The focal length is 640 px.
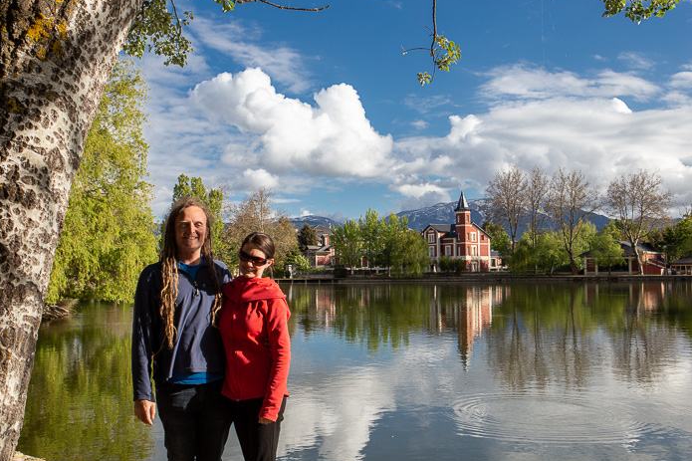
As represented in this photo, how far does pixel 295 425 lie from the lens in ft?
26.7

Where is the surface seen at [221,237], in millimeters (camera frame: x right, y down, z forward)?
(-9515, 541, 48826)

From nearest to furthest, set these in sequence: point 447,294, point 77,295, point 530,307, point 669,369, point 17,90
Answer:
point 17,90 < point 669,369 < point 77,295 < point 530,307 < point 447,294

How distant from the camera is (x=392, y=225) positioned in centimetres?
7786

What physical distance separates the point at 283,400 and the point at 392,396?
6897 millimetres

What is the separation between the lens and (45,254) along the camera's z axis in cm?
186

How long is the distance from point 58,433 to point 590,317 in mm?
19466

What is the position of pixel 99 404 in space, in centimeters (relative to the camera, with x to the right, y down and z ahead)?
(-364, 257, 931)

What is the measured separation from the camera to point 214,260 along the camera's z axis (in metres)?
3.36

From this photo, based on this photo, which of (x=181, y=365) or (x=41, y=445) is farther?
(x=41, y=445)

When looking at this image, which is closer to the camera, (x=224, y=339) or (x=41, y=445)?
(x=224, y=339)

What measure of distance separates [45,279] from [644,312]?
26.1 meters

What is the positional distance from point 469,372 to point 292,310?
1776 cm

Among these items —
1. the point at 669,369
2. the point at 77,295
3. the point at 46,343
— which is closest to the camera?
the point at 669,369

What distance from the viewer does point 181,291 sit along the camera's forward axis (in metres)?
3.09

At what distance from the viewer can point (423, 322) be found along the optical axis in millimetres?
21848

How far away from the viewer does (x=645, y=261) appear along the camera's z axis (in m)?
70.2

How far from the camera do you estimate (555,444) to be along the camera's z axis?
24.1ft

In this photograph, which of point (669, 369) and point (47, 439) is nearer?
point (47, 439)

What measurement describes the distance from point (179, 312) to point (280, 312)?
487 millimetres

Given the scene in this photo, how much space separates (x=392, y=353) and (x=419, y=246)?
5605cm

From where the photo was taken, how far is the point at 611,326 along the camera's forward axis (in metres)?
19.7

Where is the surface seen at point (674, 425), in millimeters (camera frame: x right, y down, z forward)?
(4122, 2452, 8147)
